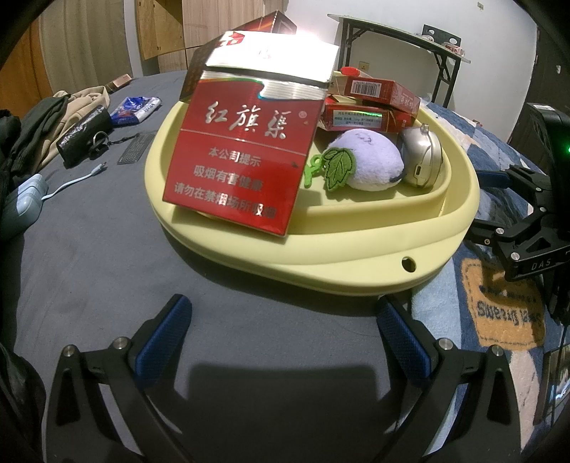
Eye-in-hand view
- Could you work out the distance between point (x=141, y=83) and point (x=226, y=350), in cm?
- 53.8 centimeters
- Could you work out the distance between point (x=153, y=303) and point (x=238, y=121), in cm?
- 10.3 centimeters
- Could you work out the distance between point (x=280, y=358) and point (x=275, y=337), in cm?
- 1.1 centimeters
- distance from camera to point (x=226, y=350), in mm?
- 93 millimeters
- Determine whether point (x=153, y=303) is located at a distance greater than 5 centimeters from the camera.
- yes
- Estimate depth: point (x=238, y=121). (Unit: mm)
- 73 millimeters
